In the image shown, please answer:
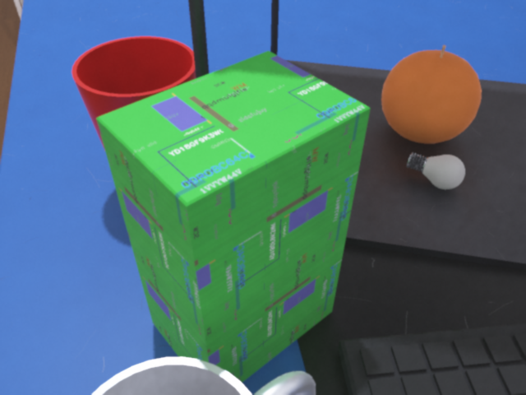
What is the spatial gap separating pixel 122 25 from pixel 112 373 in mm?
495

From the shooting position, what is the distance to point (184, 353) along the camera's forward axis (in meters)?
0.28

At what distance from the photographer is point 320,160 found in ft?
0.68

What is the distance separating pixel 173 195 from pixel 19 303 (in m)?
0.22

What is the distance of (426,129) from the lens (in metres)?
0.41

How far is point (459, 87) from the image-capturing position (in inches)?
15.38

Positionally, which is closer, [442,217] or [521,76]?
[442,217]

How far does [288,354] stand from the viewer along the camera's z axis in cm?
30.1

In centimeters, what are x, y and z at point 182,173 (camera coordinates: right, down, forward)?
(-3.0, -0.9, 17.7)

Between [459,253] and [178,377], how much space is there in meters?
0.23

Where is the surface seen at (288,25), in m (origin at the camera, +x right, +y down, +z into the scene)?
(0.035, -0.231, 0.646)

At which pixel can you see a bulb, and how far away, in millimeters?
[439,169], 384 millimeters

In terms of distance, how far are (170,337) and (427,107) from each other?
26.9 cm

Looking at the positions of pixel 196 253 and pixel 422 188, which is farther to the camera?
pixel 422 188

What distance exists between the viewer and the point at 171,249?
20.4 centimetres

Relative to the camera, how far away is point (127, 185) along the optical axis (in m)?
0.21

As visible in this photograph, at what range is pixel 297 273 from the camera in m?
0.25

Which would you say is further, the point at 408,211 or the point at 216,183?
the point at 408,211
